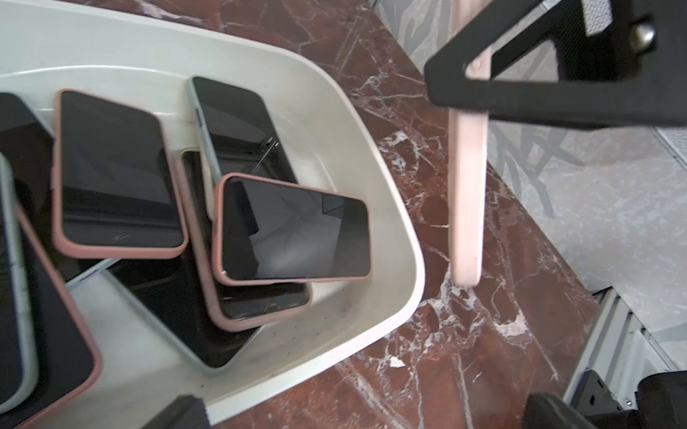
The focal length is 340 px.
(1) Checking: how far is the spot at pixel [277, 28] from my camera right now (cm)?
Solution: 51.2 cm.
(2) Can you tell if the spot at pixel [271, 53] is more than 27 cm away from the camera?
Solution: Yes.
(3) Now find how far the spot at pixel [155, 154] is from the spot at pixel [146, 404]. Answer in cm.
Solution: 17.5 cm.
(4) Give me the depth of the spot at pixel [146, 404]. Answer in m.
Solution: 0.219 m.
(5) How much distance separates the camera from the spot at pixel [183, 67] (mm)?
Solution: 322 mm.
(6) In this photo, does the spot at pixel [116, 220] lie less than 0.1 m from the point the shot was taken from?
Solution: No.
